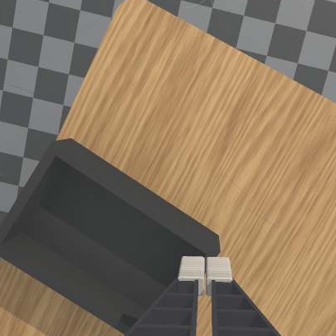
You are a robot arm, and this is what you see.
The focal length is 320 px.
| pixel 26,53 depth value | 20.2 cm |
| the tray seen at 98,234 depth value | 21.2 cm |
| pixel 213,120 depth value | 19.5 cm |
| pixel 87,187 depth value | 20.8 cm |
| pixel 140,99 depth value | 19.8 cm |
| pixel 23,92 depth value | 20.6 cm |
